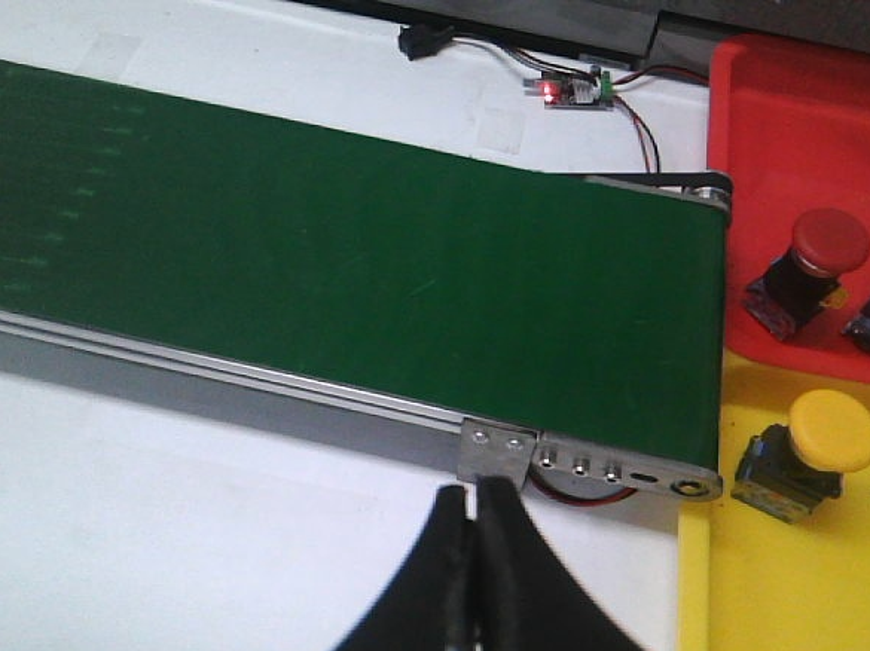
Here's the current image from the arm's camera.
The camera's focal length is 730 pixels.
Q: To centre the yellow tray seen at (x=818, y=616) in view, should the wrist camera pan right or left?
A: right
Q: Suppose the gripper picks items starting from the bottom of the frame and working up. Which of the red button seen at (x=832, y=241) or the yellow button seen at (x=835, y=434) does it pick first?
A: the yellow button
